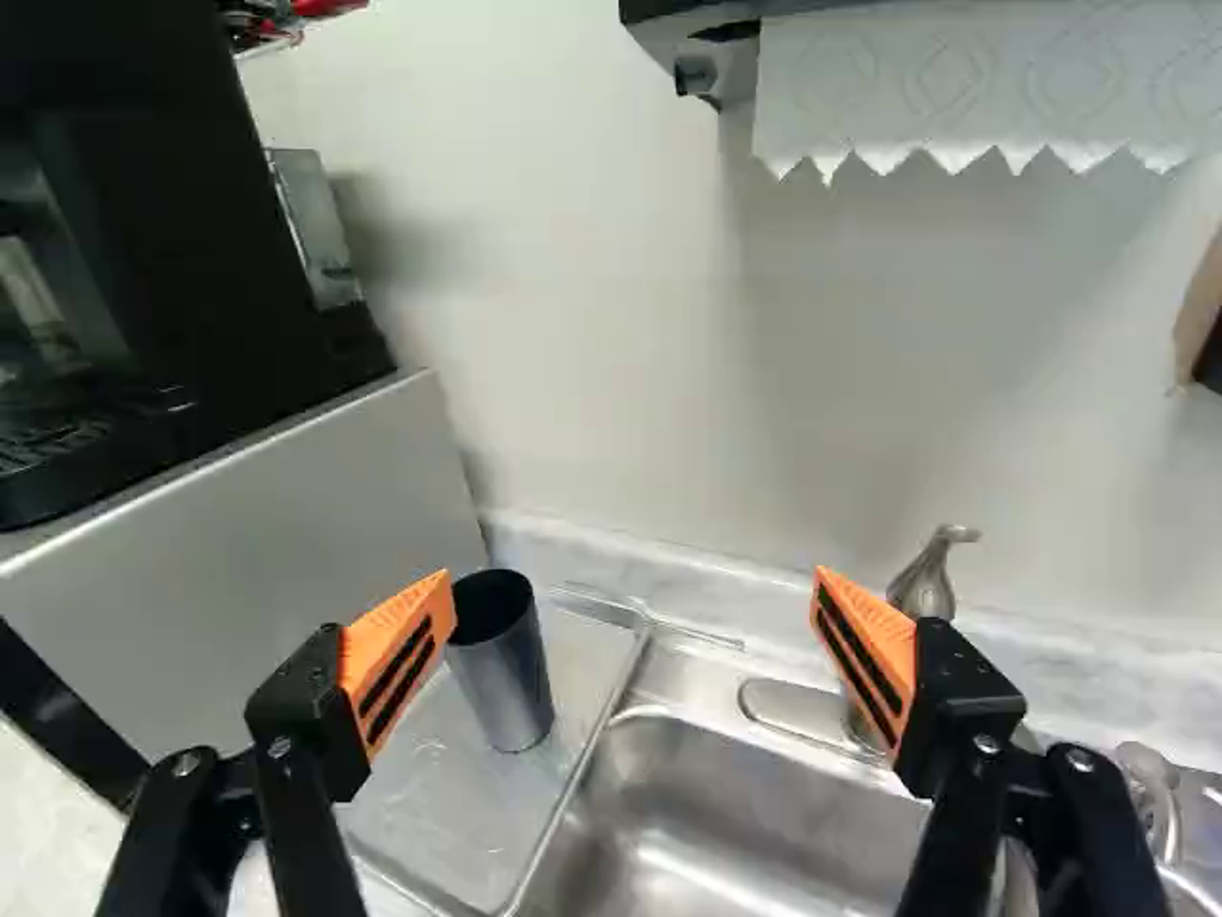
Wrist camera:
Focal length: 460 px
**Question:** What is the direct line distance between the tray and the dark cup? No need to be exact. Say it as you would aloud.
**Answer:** one hundred fifty-seven millimetres

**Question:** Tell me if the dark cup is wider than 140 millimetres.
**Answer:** no

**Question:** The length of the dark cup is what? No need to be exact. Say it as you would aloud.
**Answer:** one hundred eighty-three millimetres

